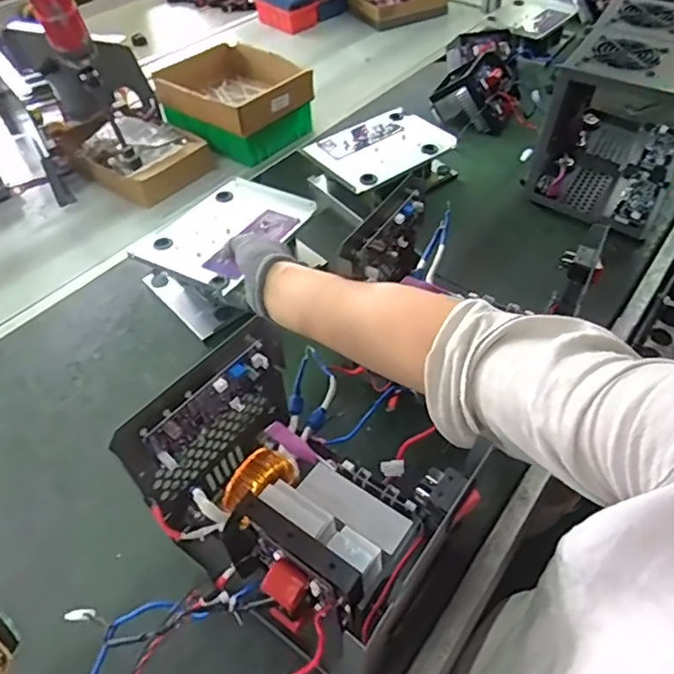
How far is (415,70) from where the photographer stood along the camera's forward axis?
1.146m

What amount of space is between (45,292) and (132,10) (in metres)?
1.299

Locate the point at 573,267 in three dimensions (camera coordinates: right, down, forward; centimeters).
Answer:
(21.4, -6.3, 50.1)

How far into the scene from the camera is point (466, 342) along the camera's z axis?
1.289ft

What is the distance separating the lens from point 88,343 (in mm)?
721

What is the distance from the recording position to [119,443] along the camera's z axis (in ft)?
1.352

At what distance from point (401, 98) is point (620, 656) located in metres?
1.113

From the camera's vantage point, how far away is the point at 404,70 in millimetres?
1156

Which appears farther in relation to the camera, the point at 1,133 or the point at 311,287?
the point at 1,133

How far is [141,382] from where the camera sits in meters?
0.673

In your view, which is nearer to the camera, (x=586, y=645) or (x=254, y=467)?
(x=586, y=645)

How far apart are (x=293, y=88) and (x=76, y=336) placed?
50.0cm

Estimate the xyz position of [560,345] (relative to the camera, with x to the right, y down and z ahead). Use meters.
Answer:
(0.140, 0.005, 0.351)

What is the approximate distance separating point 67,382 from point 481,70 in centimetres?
79.7

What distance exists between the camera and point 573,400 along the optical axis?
0.318m

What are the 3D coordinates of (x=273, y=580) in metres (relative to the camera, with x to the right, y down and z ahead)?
(-0.044, 0.170, 0.421)

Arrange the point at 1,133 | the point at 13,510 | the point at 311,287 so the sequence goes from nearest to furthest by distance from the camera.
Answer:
the point at 311,287 < the point at 13,510 < the point at 1,133

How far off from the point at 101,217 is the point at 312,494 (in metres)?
0.632

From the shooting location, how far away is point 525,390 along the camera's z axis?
348 mm

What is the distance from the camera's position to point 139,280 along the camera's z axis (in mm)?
773

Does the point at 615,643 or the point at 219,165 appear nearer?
the point at 615,643

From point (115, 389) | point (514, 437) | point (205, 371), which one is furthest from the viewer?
point (115, 389)

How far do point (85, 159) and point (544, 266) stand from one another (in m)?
0.735
